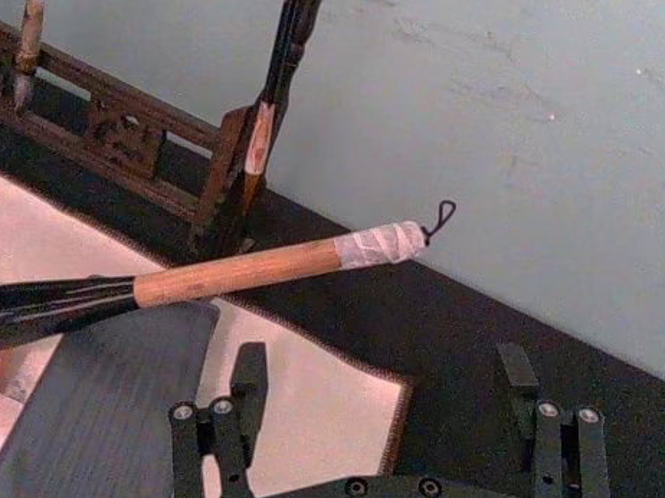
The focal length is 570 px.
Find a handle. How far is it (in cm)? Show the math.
Location: (395, 242)
Endpoints: (134, 291), (423, 237)
Span in pixels = √((423 − 134)² + (291 − 237)²) = 294 px
Real span ≈ 11.4 cm
Distance from the camera = focal length × real span / span in pixels = 570 × 11.4 / 294 = 22.1 cm
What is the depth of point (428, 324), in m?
0.400
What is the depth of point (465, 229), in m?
0.459
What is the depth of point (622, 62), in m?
0.386
